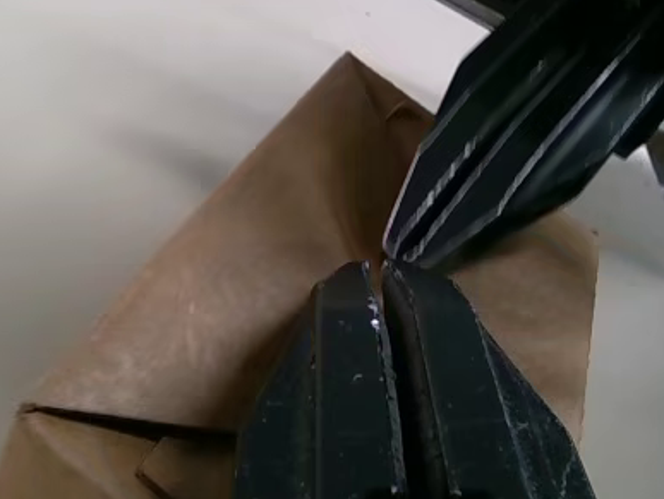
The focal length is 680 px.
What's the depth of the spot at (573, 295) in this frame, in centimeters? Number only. 12.6
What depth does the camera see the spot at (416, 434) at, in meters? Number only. 0.065
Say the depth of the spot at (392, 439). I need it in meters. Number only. 0.062
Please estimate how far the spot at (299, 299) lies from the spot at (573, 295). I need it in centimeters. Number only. 5.6
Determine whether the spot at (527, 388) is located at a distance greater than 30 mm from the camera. Yes.
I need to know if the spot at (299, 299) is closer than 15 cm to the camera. Yes.
